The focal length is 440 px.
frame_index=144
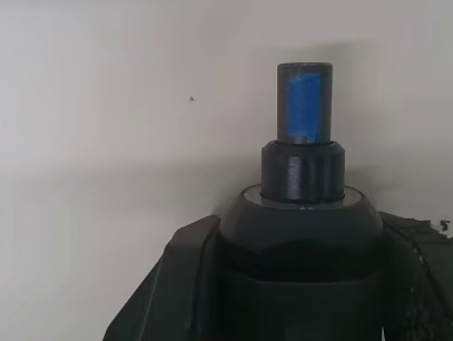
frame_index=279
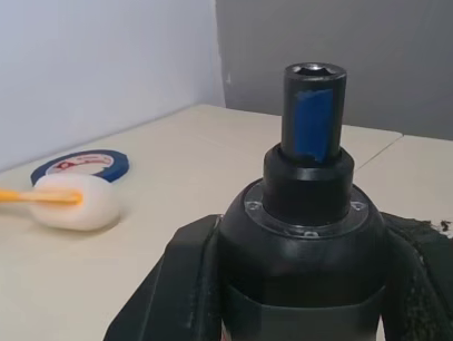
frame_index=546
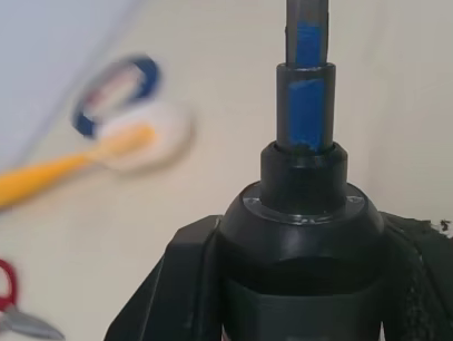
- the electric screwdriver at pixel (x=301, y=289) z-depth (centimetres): 7.3
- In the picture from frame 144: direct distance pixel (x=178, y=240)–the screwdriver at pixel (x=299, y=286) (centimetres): 2.4
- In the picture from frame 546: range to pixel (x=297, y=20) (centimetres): 7.2
